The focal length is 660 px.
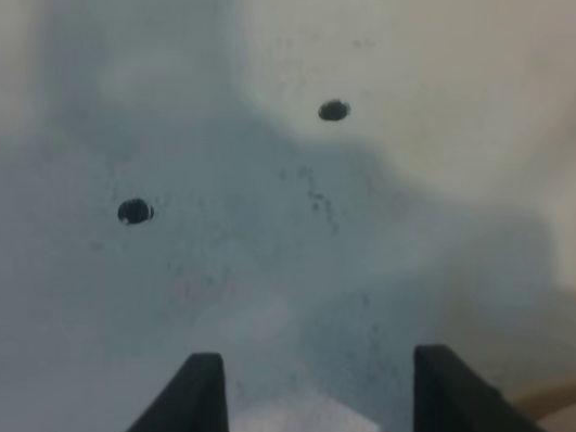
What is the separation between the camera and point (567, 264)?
6.73 inches

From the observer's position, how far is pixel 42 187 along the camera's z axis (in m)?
0.17

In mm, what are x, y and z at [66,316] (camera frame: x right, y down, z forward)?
(-57, 26, 173)

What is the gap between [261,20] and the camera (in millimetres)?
176

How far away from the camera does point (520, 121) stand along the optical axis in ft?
0.57

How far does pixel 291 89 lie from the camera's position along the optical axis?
0.17m

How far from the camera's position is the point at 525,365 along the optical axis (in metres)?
0.17

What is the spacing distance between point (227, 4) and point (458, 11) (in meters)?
0.06

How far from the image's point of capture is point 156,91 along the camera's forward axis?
0.577ft

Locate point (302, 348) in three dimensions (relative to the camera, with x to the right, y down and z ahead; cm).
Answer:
(0.4, 3.4, 17.1)

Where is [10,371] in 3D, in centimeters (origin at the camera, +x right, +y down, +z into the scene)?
(-7.1, 4.0, 17.3)

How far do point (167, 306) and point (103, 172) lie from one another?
39mm

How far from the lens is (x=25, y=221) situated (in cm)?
17.5

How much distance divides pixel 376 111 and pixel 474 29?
3.4 cm

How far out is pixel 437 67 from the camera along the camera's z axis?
0.572ft

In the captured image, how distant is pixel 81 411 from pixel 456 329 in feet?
0.32
